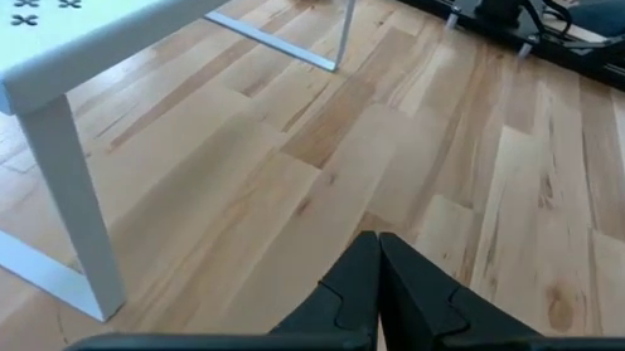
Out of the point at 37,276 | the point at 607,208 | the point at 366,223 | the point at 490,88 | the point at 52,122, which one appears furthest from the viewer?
the point at 490,88

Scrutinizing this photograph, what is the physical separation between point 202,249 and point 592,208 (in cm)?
33.1

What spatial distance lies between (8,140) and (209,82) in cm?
15.3

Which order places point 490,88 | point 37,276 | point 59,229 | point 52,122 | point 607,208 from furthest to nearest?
point 490,88 → point 607,208 → point 59,229 → point 37,276 → point 52,122

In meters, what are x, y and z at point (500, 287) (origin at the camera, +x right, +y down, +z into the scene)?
(0.130, 0.077, 0.269)

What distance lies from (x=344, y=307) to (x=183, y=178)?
24.9 cm

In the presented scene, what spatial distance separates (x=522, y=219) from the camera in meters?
0.32

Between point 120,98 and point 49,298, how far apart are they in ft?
0.57

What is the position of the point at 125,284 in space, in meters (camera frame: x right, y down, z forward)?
(-0.103, 0.061, 0.233)

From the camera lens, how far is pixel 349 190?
31.1 cm

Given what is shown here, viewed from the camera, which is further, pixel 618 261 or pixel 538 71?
pixel 538 71

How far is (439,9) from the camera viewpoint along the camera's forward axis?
56.9 centimetres

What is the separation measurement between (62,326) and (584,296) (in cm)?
32.7

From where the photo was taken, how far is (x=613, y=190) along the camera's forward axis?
14.42 inches

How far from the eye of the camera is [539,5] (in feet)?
1.86

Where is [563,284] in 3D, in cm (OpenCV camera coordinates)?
(18.3, 8.0, 28.0)

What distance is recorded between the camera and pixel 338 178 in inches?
12.54

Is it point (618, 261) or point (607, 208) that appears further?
point (607, 208)

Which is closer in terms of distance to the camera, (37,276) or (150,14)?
(150,14)

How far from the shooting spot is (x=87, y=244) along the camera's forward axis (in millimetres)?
171

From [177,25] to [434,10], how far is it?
503 millimetres

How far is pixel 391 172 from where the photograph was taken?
13.08 inches

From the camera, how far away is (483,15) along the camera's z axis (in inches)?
21.64
